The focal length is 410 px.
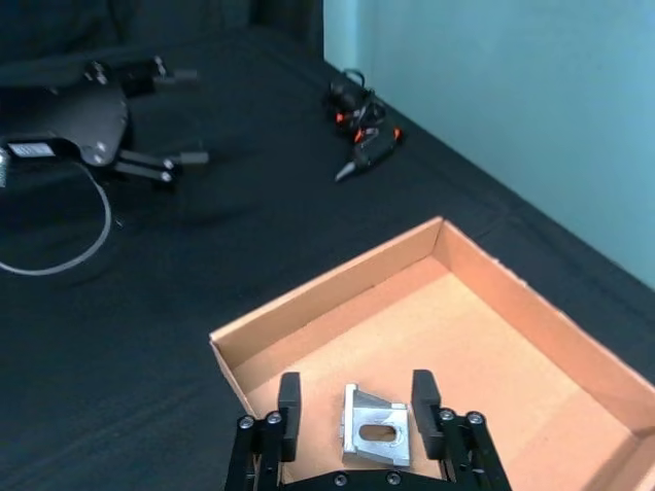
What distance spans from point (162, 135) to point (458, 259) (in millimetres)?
351

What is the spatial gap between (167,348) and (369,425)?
14.6 cm

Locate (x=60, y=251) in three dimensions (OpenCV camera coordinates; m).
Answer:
(-0.223, 0.005, 0.335)

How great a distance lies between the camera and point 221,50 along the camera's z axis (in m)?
0.628

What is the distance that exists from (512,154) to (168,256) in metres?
0.631

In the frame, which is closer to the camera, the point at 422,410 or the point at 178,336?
the point at 422,410

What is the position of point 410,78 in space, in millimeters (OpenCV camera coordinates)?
(180, -363, 879)

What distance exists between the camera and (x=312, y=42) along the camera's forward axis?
0.908 m

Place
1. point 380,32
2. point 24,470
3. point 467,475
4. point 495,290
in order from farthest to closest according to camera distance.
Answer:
point 380,32 > point 495,290 > point 24,470 > point 467,475

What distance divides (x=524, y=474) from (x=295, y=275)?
0.671 feet

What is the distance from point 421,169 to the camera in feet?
1.443

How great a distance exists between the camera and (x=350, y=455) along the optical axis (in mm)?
233

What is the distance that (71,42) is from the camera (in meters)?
0.651

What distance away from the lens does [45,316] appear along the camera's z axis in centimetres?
29.3

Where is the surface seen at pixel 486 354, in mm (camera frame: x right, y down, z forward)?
(114, 78, 290)

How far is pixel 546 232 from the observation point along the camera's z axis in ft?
1.248

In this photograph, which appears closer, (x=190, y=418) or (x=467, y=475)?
(x=467, y=475)

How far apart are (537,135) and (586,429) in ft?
1.784

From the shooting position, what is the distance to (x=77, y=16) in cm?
63.6

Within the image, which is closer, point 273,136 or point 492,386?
point 492,386

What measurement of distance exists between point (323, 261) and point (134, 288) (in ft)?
0.498

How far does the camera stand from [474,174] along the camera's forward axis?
0.436 meters

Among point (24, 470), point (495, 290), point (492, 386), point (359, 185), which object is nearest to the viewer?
point (24, 470)
